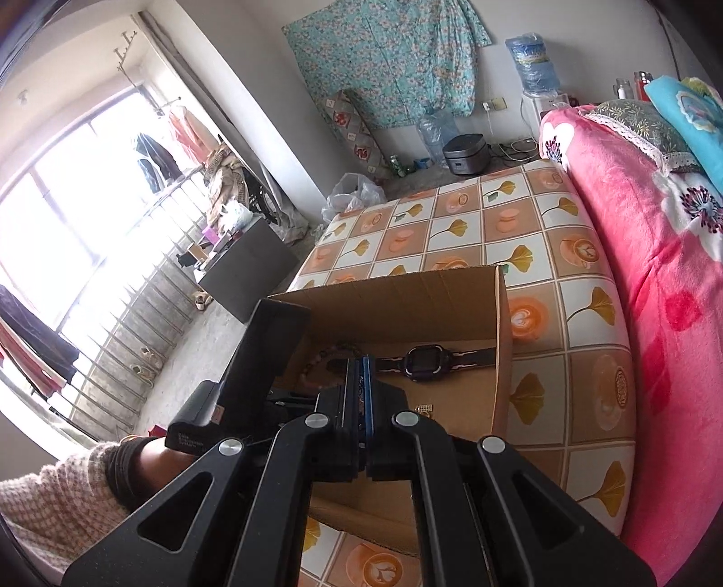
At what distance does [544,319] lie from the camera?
26.3 cm

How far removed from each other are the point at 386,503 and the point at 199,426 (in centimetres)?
20.4

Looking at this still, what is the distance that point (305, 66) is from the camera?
1498 mm

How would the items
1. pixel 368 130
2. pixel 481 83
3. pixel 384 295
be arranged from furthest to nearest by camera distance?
pixel 368 130 → pixel 481 83 → pixel 384 295

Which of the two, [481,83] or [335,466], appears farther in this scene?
[481,83]

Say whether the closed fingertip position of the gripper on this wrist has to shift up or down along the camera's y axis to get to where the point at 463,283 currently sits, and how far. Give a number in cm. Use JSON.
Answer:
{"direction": "up", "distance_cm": 5.1}

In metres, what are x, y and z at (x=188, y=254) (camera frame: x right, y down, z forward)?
(-1.265, -0.336, 1.789)

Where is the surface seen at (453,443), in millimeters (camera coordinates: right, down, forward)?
(27, 40, 68)

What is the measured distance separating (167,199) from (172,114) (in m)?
0.854

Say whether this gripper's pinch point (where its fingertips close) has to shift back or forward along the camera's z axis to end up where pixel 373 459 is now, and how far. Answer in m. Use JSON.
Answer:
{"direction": "back", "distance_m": 0.063}

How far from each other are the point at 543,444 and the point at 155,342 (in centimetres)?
274.8

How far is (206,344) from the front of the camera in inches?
70.85

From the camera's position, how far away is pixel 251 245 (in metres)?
1.548

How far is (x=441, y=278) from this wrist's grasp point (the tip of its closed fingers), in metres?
0.150

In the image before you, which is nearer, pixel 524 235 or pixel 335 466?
pixel 335 466

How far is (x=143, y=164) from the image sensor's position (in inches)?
65.33

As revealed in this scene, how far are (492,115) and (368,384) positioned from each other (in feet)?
6.722

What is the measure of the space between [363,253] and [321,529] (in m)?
0.473

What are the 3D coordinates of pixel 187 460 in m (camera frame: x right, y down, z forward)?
(-0.100, 0.094, 0.120)

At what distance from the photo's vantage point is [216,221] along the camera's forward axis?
1817 millimetres

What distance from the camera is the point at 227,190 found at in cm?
180.1

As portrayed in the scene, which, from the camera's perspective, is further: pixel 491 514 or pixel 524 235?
pixel 524 235

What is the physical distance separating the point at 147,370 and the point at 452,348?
265.2 cm

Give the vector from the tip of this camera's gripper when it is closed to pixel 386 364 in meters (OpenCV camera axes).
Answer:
(0.033, 0.043, 0.202)

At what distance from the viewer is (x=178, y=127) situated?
68.32 inches

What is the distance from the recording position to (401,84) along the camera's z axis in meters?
1.472

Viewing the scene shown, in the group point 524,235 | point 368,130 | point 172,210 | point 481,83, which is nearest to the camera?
point 524,235
